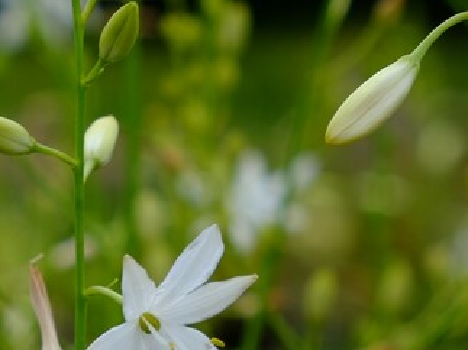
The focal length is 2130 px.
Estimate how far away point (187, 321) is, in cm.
33.7
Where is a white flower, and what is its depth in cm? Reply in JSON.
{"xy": [163, 330], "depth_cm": 33.8}
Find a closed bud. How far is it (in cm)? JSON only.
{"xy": [373, 101], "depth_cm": 32.6}
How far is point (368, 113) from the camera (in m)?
0.326
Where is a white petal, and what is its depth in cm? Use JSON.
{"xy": [207, 300], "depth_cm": 33.1}
